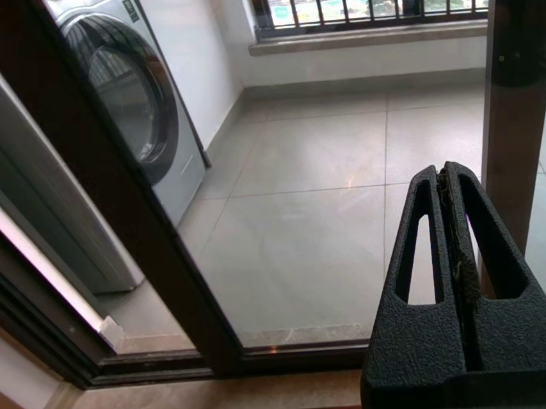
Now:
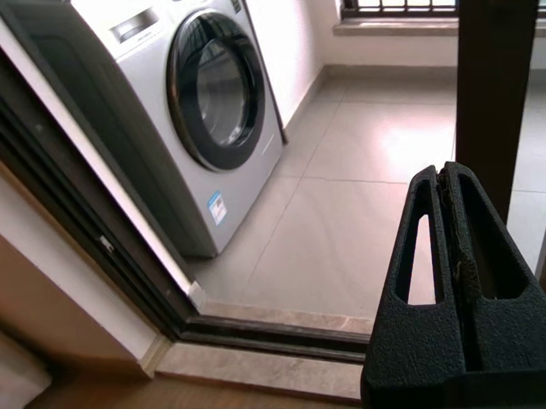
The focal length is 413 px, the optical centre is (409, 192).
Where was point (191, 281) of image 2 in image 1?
[102, 316]
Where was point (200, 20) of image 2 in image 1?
[86, 22]
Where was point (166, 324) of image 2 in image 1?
[71, 369]
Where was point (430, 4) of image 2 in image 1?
[346, 17]
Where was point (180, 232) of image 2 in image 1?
[87, 265]
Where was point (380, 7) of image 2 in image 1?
[296, 24]
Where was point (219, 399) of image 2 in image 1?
out of view
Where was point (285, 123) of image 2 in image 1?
[206, 145]
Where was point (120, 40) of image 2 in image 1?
out of view
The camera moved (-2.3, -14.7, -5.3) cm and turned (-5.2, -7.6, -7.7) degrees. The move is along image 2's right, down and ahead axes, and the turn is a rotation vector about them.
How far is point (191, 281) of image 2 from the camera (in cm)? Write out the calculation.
In image 1: (102, 316)
Lens distortion: small
Corrected for the turn = (102, 316) rotated by (5.2, 7.6, 7.7) degrees = (174, 233)
Shift in y = 233 − 281 = -48 px
Pixels from centre = 233 − 192 = 41 px
Depth = (focal length × move down − pixels from centre × move ahead) / shift = (413 × (-14.7) − 41 × (-5.3)) / (-48) = (-6071.1 − (-217.3)) / (-48) = -5853.8 / (-48) = 122.0 cm
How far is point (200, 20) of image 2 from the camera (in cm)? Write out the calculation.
In image 1: (86, 22)
Lens distortion: too large to triangulate
Depth ≈ 115.5 cm
